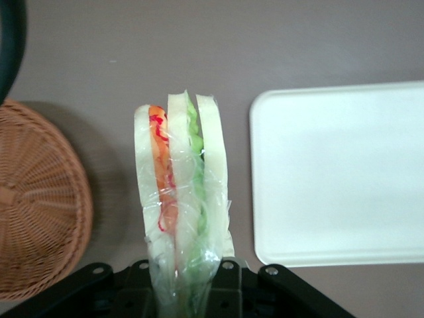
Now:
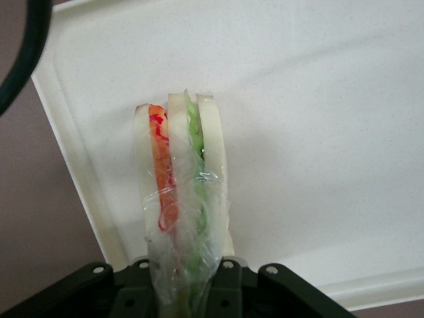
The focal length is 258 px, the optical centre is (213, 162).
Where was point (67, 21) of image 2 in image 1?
[269, 92]
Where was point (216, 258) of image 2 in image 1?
moved
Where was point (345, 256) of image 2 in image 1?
[373, 233]
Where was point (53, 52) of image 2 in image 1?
[258, 104]
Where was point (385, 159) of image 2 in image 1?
[401, 186]
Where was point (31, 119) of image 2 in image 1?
[234, 132]
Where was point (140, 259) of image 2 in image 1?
on the gripper
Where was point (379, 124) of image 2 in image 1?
[401, 168]
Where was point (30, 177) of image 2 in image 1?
hidden
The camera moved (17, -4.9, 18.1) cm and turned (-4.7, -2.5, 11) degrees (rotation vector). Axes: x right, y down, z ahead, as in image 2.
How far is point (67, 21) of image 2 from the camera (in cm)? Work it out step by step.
Match in image 1: (269, 92)
Lens distortion: small
Corrected for the turn = (269, 92) rotated by (4.7, 2.5, -11) degrees = (266, 57)
Shift in x = 266 - 67 = 199 px
Pixels from centre = 266 - 213 = 53 px
Depth = (focal length * move right - pixels from centre * move ahead) / shift = (258 * 17 - 53 * 18.1) / 199 = (4386 - 959.3) / 199 = 3426.7 / 199 = 17.2 cm
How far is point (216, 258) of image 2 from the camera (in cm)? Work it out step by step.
Match in image 1: it moved, so can't triangulate
Depth by eye ≈ 11.9 cm
